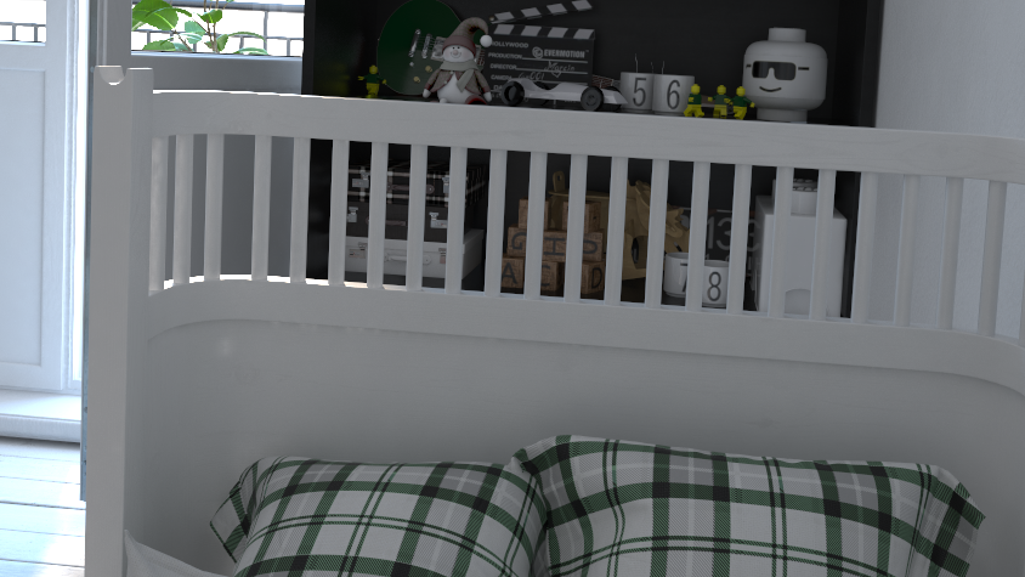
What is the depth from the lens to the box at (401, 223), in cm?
193.6
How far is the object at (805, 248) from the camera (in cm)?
183.1
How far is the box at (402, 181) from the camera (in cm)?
193.1
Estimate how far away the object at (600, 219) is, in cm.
194.8
